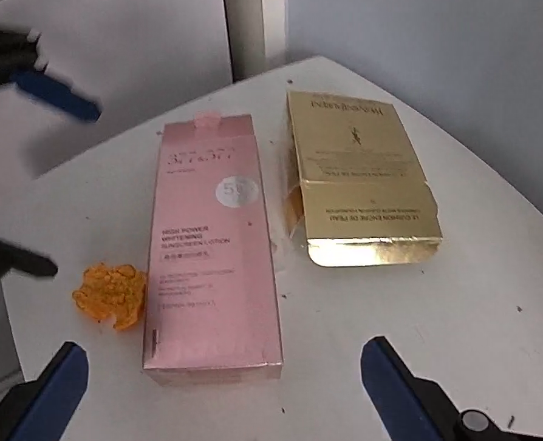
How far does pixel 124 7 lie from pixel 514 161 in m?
0.358

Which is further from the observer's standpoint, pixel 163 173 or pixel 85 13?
pixel 85 13

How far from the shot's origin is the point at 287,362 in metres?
0.169

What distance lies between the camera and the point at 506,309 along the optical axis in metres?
0.182

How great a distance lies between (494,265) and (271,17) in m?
0.310

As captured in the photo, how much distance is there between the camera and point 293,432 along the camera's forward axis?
149 millimetres

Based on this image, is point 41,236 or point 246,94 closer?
point 41,236

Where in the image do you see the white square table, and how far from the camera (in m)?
[440, 363], 0.166 m

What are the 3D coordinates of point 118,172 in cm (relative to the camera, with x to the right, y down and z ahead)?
(-10.3, -3.4, 23.8)

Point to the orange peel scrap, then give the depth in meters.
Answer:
(112, 295), 0.178 meters

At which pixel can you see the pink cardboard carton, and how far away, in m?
[212, 248], 0.169 m

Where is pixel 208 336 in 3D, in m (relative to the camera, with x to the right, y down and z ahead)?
(-0.025, 0.047, 0.145)

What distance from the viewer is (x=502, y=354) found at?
166 millimetres

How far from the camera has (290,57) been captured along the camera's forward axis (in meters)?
0.392

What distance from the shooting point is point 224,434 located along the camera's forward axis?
5.79 inches

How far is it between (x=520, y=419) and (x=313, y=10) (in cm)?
36.6

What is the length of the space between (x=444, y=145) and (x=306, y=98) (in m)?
0.115

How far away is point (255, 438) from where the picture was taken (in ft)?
0.481

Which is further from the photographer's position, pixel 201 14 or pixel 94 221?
pixel 201 14

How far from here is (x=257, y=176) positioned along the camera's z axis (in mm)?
197

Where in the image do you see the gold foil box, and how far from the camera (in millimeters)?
(361, 184), 194 millimeters
